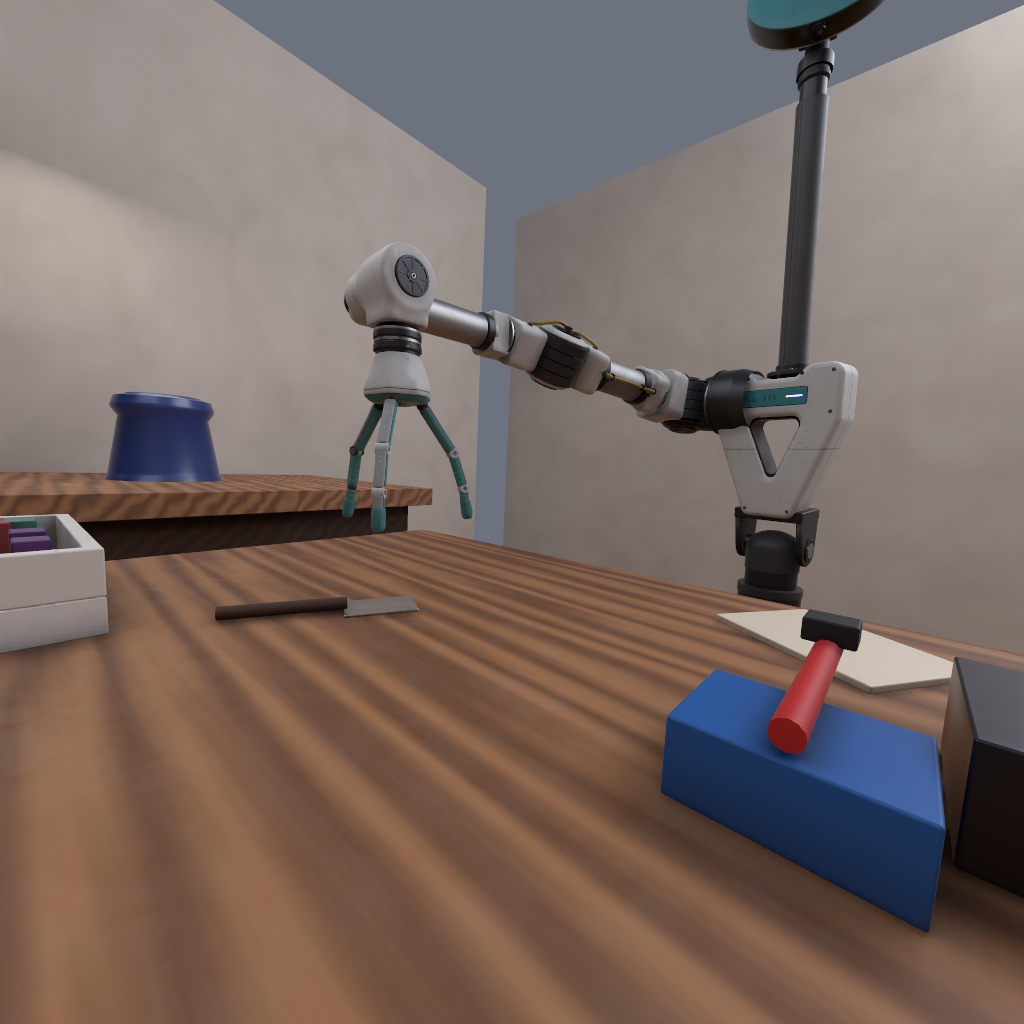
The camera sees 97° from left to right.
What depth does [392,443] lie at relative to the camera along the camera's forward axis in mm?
2886

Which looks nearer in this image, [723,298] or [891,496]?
[891,496]

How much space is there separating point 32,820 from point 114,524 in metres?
1.048

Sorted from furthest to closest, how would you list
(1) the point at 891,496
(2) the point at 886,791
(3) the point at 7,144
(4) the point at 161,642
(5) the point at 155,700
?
1. (1) the point at 891,496
2. (3) the point at 7,144
3. (4) the point at 161,642
4. (5) the point at 155,700
5. (2) the point at 886,791

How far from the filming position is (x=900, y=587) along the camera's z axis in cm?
220.2

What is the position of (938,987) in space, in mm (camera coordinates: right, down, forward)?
(164, 183, 174)

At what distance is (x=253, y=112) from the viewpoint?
213.6 centimetres

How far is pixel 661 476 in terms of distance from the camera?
9.729 ft

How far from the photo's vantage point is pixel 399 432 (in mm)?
2917

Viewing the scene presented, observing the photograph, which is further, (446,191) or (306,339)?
(446,191)

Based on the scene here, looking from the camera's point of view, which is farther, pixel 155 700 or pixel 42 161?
pixel 42 161

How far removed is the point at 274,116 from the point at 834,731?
312.5 centimetres

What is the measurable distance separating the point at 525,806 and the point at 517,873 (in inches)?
1.68

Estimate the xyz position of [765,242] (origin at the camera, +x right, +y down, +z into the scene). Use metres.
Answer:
(1.402, -1.491, 2.506)

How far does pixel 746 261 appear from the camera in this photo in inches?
101.29

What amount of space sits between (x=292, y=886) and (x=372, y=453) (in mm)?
2745

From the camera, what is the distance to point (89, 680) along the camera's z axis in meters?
0.373

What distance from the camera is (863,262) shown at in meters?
2.232

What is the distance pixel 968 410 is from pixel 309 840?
2854 mm

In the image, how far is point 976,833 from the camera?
0.222 m

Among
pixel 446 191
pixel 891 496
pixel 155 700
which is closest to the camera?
pixel 155 700

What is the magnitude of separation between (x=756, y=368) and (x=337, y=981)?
2.972 m

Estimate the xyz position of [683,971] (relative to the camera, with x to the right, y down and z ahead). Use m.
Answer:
(0.067, 0.178, 0.176)
